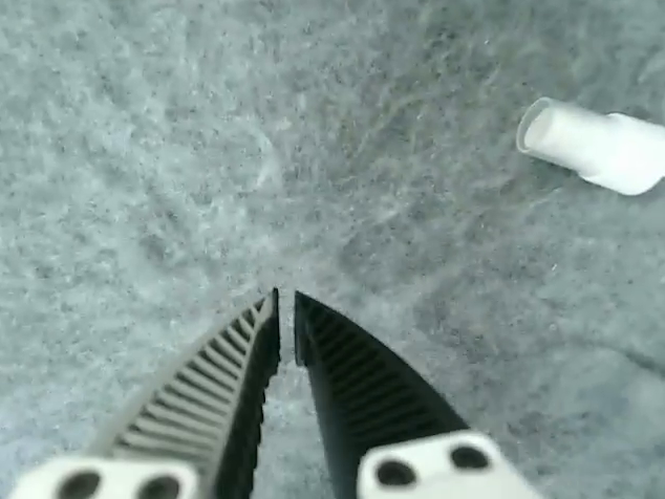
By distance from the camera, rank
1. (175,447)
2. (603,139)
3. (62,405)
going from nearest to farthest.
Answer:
(175,447) → (603,139) → (62,405)

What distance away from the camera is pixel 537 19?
144 millimetres

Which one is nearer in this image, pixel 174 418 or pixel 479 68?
pixel 174 418

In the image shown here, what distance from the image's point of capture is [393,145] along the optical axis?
0.155 metres

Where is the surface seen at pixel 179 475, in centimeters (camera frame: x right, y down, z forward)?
(-2.3, 3.4, 7.0)

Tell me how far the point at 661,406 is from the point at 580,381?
0.128 ft

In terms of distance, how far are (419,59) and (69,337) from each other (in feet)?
0.519

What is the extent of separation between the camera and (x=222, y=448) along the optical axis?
0.080 metres

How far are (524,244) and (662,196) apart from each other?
49 millimetres

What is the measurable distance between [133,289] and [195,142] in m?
0.059

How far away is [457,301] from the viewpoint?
17.6cm

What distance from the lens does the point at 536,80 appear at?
0.490 feet

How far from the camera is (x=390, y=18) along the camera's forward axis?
14.3 cm

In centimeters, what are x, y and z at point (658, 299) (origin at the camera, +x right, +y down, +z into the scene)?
(12.3, 1.9, 17.9)

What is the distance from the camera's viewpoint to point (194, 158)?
0.511 feet

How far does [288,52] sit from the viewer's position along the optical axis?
14.6 centimetres

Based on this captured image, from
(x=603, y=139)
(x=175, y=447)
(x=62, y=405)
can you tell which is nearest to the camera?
(x=175, y=447)

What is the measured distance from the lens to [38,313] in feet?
0.572

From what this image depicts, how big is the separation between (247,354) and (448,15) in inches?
4.48

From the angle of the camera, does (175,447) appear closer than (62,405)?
Yes

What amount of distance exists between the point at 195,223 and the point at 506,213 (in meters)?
0.108

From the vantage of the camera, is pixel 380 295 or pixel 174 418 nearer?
pixel 174 418

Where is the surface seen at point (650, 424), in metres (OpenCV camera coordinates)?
(0.134, 0.074, 0.199)
